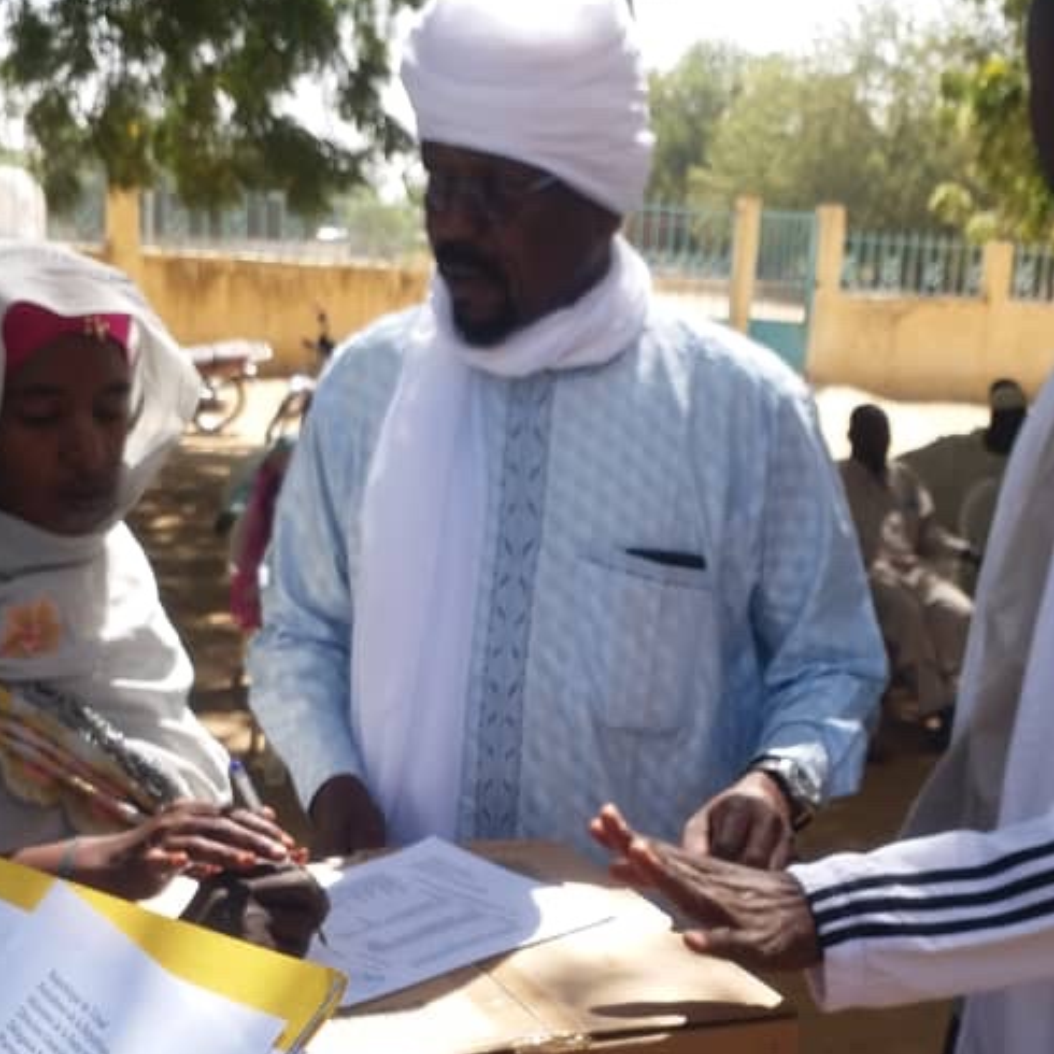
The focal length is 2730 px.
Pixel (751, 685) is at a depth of 2.69 metres.
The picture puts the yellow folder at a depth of 1.65 metres.
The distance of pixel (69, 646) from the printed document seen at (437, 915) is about 0.81 metres.
